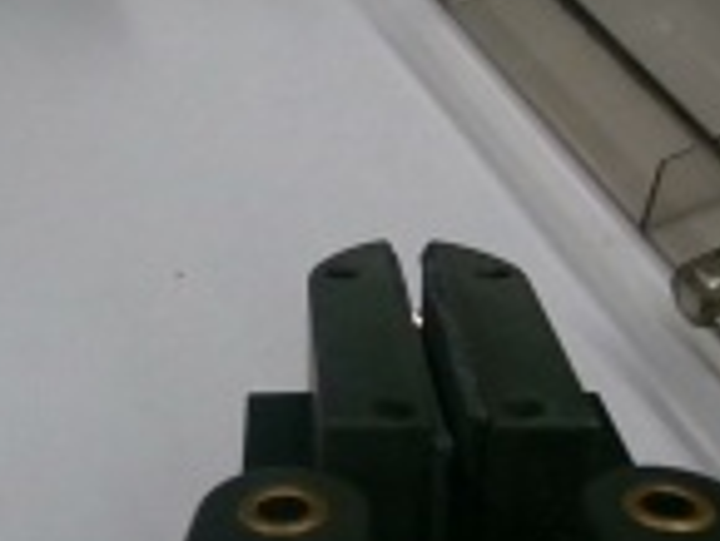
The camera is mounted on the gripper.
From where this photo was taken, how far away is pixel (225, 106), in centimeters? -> About 21.0 cm
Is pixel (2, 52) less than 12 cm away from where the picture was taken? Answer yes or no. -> No
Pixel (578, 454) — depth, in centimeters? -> About 7.7 cm
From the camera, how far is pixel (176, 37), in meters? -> About 0.224 m
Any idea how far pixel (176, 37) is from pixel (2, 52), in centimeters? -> About 3.6 cm
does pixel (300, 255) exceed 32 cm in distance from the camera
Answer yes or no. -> No
